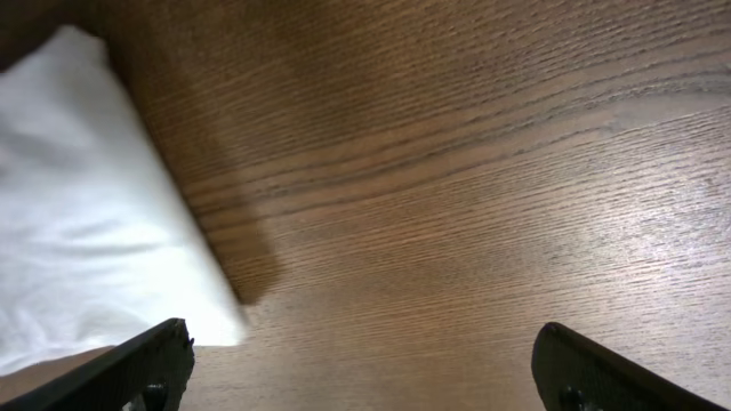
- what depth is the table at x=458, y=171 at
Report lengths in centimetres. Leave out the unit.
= 16.3
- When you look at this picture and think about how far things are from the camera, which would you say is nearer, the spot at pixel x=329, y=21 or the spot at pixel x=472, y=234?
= spot at pixel x=329, y=21
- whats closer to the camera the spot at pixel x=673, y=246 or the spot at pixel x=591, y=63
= spot at pixel x=591, y=63
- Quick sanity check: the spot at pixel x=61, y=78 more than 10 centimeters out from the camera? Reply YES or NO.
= YES.
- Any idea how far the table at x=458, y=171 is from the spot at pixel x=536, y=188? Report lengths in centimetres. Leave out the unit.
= 3.4
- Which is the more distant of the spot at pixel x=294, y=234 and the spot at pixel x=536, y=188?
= spot at pixel x=294, y=234
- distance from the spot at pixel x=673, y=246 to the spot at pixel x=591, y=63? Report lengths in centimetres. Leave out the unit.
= 9.2
